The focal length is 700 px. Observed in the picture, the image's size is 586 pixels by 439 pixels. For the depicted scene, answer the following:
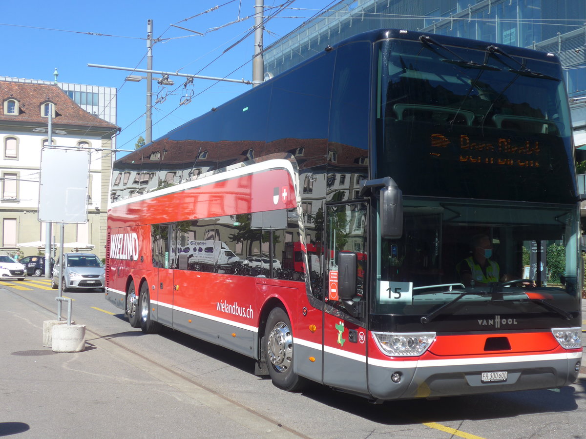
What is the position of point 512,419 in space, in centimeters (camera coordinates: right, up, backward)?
(223, -203, -714)

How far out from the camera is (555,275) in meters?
7.23

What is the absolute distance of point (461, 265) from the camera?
6684 millimetres

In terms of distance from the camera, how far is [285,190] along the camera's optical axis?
8.52m

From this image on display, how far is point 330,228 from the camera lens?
7324 millimetres

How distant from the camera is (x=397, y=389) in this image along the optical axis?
6484mm

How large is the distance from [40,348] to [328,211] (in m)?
6.96

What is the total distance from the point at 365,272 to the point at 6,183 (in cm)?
6294

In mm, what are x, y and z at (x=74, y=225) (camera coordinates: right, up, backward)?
(-19671, -551, -63594)

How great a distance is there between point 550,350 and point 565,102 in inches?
104

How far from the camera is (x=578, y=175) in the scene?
30266mm

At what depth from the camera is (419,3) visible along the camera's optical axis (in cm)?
3225

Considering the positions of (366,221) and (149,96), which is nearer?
(366,221)

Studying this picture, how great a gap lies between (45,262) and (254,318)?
41561mm

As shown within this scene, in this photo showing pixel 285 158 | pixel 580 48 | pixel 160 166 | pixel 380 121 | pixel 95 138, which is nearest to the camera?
pixel 380 121

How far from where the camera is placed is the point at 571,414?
7395 millimetres

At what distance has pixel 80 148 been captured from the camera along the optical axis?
14750 mm

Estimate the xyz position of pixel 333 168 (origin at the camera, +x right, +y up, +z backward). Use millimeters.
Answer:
(425, 532, -7348)

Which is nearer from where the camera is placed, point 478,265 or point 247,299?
point 478,265

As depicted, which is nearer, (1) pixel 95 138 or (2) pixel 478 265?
(2) pixel 478 265

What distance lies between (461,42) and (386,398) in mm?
3634

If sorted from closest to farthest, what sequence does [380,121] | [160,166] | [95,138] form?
[380,121], [160,166], [95,138]

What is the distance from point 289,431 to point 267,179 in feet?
11.8
